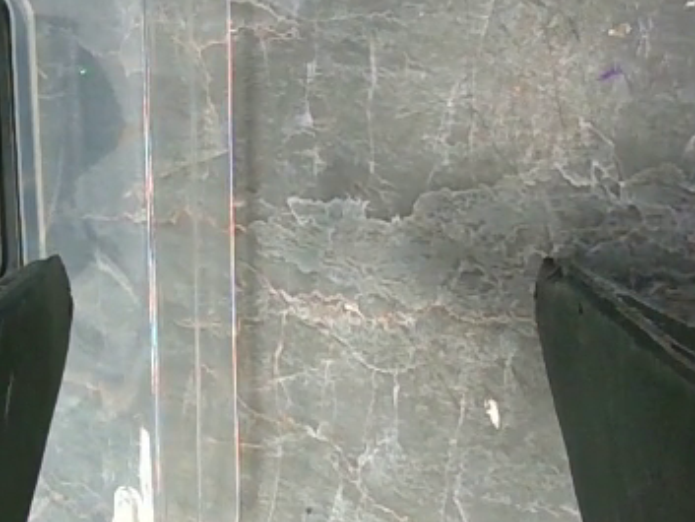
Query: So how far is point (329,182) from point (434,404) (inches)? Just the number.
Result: 2.0
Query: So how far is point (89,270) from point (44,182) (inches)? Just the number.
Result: 1.1
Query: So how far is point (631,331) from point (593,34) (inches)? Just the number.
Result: 2.3
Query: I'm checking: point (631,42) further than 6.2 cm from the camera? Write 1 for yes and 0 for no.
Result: 1
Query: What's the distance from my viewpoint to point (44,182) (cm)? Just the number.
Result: 23.0
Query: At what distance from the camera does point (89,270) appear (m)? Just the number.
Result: 0.227
